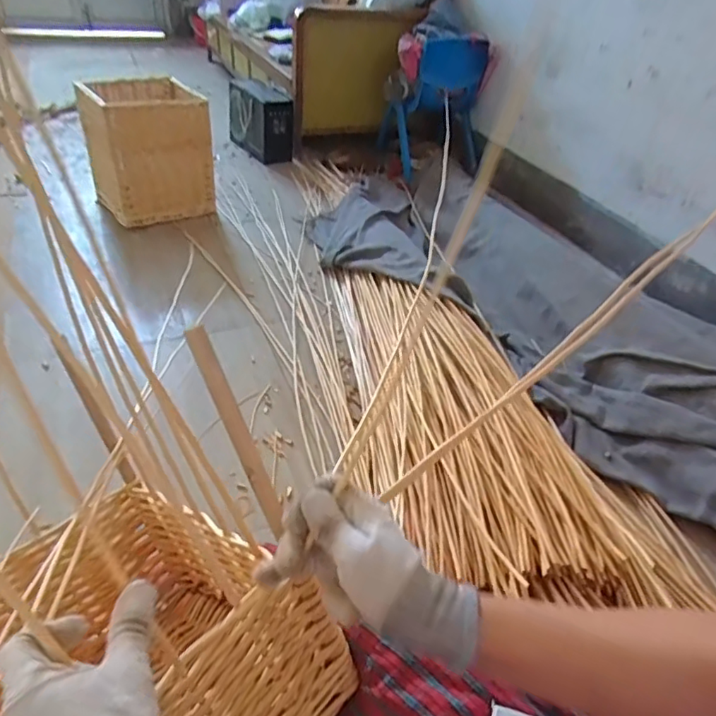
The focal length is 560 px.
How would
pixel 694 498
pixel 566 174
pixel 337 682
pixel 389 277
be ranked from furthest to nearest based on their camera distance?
1. pixel 566 174
2. pixel 389 277
3. pixel 694 498
4. pixel 337 682

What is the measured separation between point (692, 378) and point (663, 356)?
7.6 centimetres

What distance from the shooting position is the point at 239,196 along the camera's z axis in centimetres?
196.7

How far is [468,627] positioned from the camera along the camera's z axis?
0.364 metres

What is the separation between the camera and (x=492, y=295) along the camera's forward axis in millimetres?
1550

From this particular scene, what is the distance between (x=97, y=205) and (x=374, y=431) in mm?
1239

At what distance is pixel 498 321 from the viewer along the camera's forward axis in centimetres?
150.2

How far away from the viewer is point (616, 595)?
896 millimetres

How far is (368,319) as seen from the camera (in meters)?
1.417

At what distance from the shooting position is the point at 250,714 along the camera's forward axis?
0.436 metres

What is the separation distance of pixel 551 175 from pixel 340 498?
6.109 feet

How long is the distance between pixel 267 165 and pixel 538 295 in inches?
48.54

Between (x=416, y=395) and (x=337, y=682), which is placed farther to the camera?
(x=416, y=395)

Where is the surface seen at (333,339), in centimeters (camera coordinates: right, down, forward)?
(-6.1, -4.7, 141.4)

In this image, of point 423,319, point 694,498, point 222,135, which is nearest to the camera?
point 694,498

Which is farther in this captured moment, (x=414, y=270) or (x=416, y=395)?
(x=414, y=270)

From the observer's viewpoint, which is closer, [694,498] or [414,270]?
[694,498]

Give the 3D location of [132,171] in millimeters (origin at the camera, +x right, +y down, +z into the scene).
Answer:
(-645, -532, 1610)

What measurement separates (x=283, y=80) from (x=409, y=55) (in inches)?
20.47

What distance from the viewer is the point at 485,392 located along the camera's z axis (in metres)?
1.156

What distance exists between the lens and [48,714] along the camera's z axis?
0.308 metres

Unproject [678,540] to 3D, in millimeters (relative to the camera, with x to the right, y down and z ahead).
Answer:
(586, 334, 1031)

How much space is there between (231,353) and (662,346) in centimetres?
99.2
